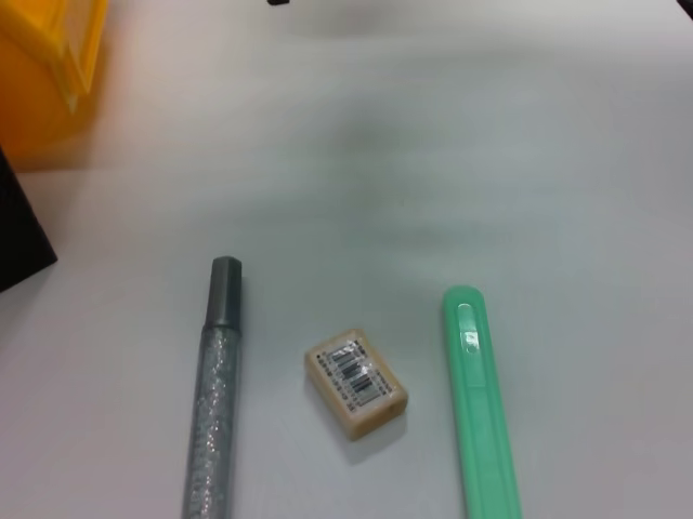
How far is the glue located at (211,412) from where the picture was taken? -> 8.4 inches
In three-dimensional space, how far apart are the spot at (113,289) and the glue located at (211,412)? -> 3.0 inches
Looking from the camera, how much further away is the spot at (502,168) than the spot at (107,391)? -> 2.7 inches
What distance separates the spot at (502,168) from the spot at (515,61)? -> 3.3 inches
